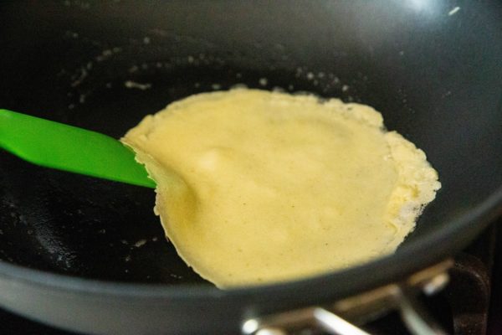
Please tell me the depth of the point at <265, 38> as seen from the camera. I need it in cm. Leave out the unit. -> 56.7
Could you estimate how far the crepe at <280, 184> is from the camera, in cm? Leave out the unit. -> 49.9
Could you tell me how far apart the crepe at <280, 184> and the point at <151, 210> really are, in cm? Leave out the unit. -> 6.8
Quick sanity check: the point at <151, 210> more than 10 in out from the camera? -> Yes
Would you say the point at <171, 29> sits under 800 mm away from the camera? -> Yes
